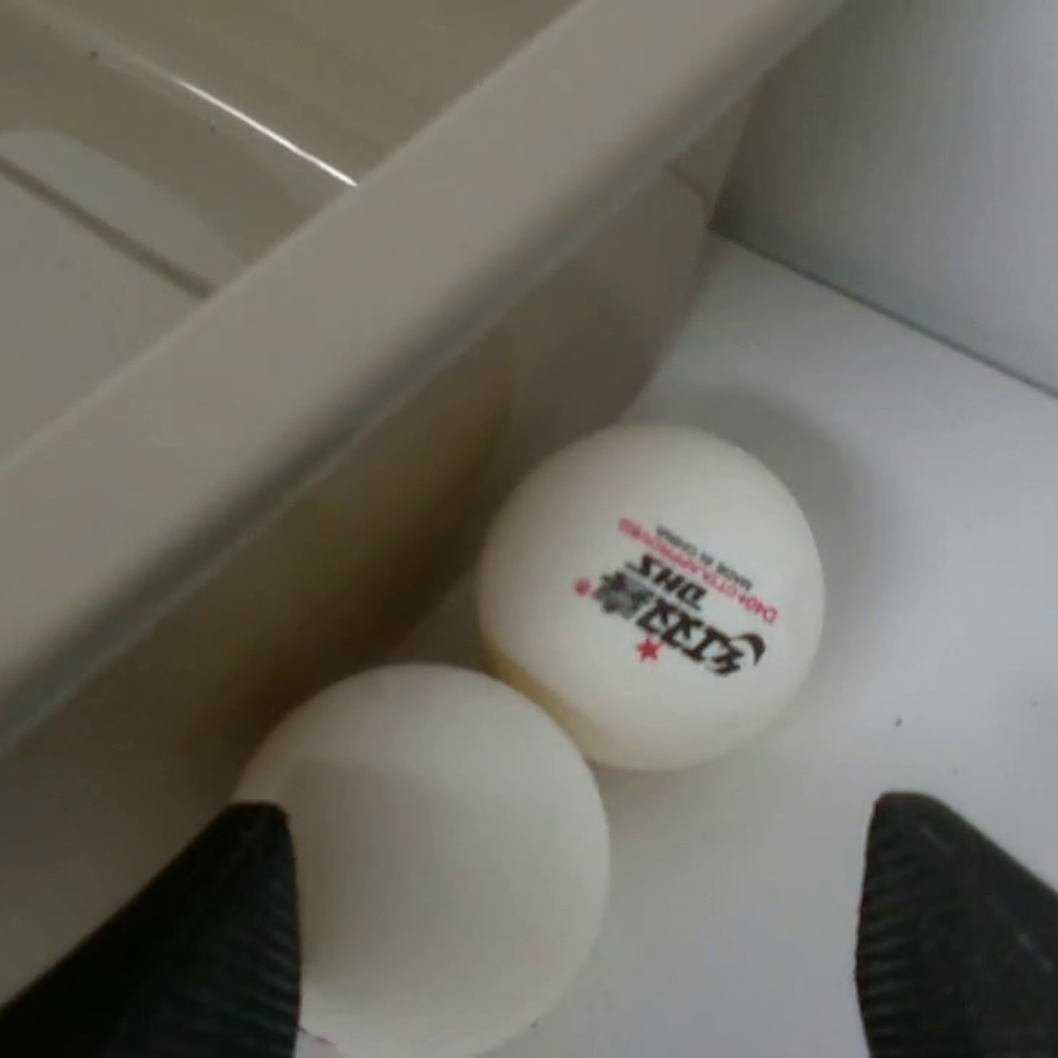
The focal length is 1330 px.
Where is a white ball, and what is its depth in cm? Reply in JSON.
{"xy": [650, 570], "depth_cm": 13.3}
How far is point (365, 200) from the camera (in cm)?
8.5
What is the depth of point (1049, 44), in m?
0.175
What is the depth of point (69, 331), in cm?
20.5
